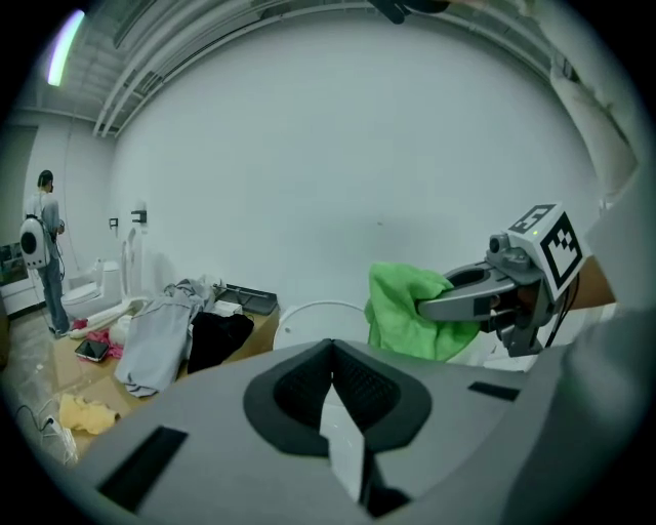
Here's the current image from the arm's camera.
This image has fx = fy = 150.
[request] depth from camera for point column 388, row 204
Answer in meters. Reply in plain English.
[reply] From the viewpoint of this photo, point column 388, row 204 is 0.510 meters away.
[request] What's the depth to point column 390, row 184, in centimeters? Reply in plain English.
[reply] The distance between the lens and point column 390, row 184 is 49.6 centimeters.
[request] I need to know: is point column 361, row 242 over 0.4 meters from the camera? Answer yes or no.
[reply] Yes
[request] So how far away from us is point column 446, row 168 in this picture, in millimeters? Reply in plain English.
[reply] From where the picture was taken, point column 446, row 168 is about 445 millimeters away.
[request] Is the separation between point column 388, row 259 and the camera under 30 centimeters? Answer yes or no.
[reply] No
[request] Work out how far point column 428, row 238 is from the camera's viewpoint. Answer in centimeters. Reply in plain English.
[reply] The distance between the lens and point column 428, row 238 is 50.7 centimeters.
